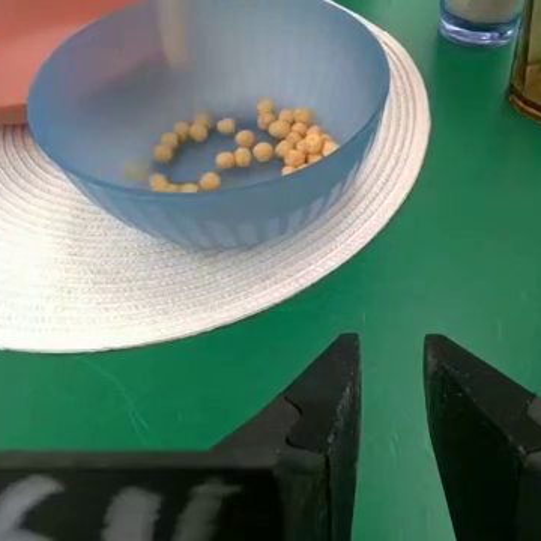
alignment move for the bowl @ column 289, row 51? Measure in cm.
About 4.4 centimetres to the left and 7.8 centimetres up.
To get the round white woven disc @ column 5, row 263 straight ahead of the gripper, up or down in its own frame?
In gripper coordinates, the vertical direction toward the round white woven disc @ column 5, row 263 is down.
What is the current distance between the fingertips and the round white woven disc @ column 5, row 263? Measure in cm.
About 24.0 centimetres straight-line.
